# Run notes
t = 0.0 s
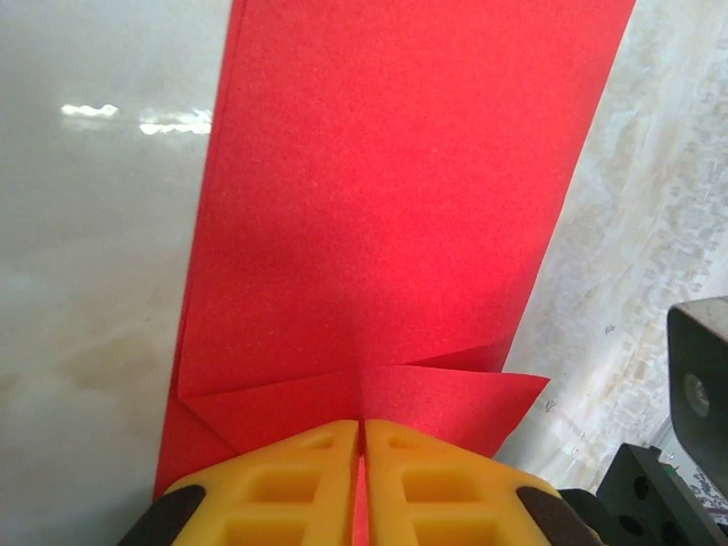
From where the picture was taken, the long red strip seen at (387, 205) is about 3.1 in away.
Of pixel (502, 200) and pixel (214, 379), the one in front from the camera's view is pixel (214, 379).
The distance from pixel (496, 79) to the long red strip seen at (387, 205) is 1.4 in.
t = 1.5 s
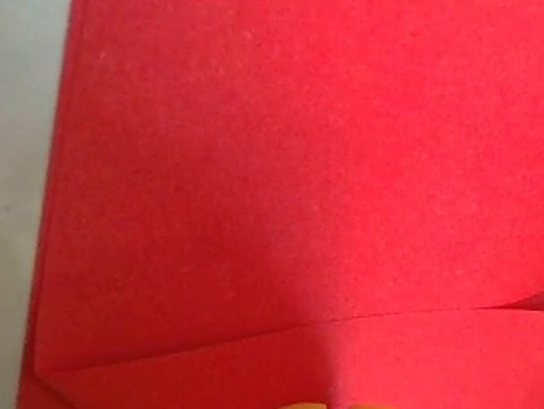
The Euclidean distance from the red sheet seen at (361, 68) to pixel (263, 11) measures 0.6 in.
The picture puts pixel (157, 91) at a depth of 2.5 in.
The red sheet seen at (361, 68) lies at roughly 3.0 in from the camera.
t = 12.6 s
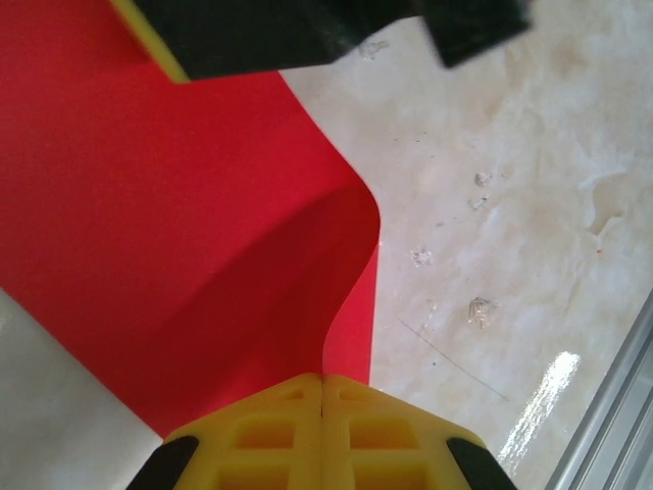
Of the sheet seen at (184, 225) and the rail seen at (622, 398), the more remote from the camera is the rail.
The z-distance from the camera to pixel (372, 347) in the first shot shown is 3.5 in.
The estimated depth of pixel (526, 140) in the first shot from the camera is 4.0 in.
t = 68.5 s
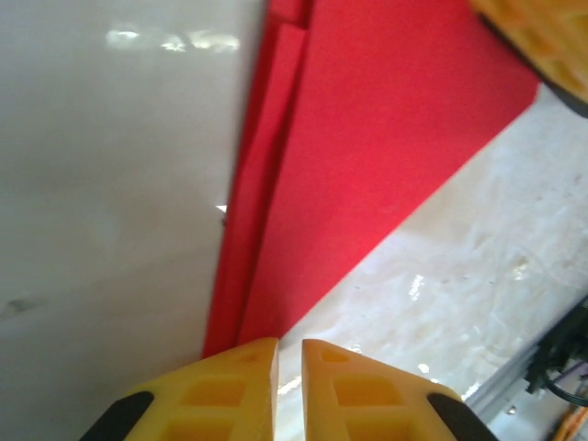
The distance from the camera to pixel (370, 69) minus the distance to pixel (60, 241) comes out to 0.8 in.
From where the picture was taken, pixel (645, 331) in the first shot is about 10.3 in away.
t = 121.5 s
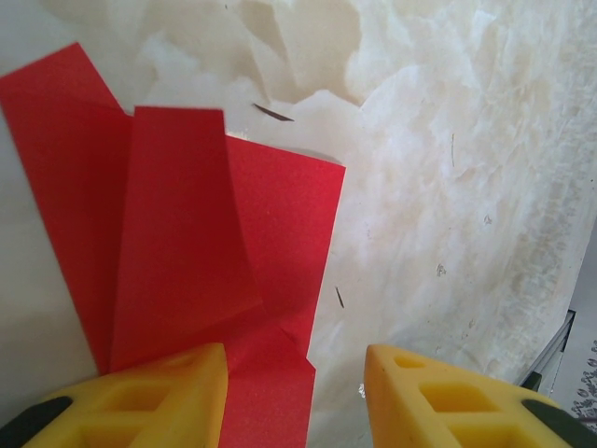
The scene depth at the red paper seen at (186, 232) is 3.0 in.
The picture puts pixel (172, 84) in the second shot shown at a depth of 2.5 in.
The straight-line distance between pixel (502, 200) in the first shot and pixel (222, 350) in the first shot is 2.8 in.
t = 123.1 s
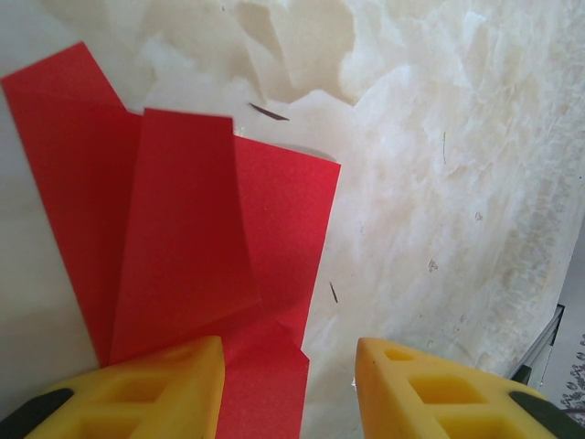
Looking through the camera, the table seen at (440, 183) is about 6.3 in away.
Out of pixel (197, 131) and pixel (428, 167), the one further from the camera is pixel (428, 167).
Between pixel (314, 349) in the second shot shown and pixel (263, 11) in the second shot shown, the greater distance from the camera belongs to pixel (314, 349) in the second shot shown.
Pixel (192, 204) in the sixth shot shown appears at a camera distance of 3.0 in.
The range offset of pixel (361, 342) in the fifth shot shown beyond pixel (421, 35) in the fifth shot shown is 0.9 in.
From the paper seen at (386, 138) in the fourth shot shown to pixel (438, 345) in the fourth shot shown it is 4.7 in.
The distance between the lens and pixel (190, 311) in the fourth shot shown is 2.9 in.
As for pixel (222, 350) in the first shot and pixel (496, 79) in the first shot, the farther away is pixel (496, 79) in the first shot.
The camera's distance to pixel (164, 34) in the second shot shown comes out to 2.4 in.
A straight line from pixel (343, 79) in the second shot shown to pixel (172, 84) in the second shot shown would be 0.8 in long.
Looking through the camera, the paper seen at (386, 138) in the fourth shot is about 3.5 in away.
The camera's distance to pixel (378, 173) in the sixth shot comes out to 4.9 in.
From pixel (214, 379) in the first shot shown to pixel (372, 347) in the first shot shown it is 1.3 in.
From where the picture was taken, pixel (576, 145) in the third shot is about 7.9 in away.
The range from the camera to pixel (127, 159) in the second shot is 2.5 in.
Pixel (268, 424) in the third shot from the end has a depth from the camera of 2.9 in.
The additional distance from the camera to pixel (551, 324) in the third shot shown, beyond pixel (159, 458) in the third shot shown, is 5.5 in.
